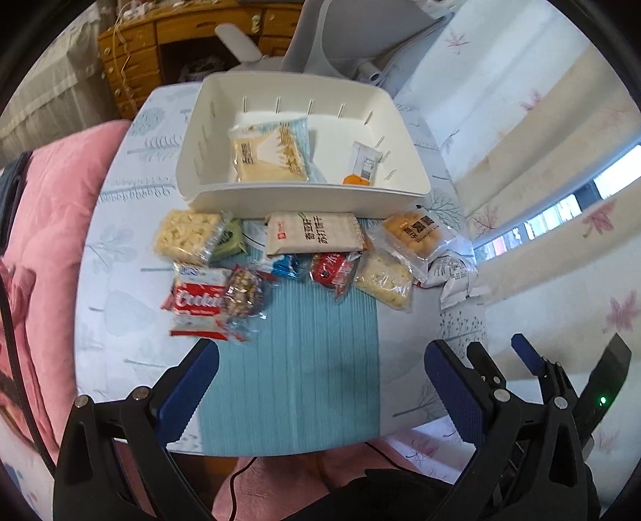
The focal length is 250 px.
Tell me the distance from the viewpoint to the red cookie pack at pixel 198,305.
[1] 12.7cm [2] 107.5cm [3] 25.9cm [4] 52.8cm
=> 3
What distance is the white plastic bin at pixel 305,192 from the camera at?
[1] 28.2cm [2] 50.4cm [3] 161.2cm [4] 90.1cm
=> 1
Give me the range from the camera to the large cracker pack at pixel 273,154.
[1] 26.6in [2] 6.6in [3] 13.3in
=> 3
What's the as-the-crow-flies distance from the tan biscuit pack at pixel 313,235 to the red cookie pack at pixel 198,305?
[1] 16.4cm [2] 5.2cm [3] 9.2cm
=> 1
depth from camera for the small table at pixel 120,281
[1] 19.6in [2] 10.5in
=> 2
